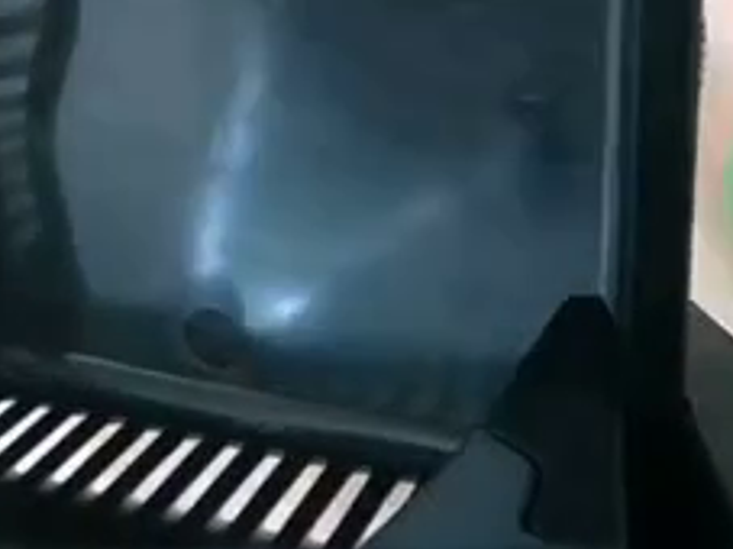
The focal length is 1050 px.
Work out how far point x=498, y=334 is from point x=140, y=166. Measure in inches. Answer in JSON. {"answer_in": 2.7}
Could you tell me how far apart point x=66, y=327 and point x=340, y=104 really are, in inches? Answer in JSON. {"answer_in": 2.8}
Say the depth of point x=498, y=334. Measure in inches. Answer in JSON. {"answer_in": 6.4}
What's the range from the camera to point x=724, y=214, in inches? Answer in JSON. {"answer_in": 10.0}
distance camera point x=140, y=166
Measure in inches. Answer in JSON. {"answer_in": 7.3}
Camera distance of point x=340, y=104, in inches? Answer in JSON. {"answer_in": 6.5}
